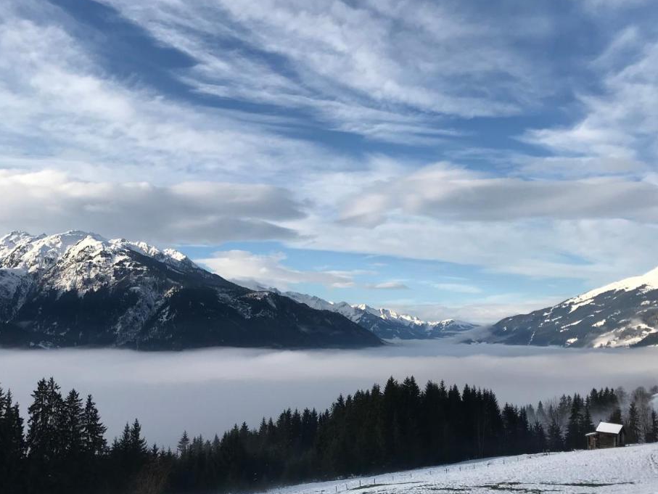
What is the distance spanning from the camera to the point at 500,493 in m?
53.6

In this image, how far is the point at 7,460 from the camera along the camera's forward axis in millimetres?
72034

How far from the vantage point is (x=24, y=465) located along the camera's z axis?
7485 cm

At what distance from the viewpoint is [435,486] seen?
210 feet

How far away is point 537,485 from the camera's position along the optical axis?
57.3 m

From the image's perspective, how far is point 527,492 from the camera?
53.2 meters

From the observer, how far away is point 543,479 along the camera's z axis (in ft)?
203

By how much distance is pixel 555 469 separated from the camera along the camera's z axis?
224 ft
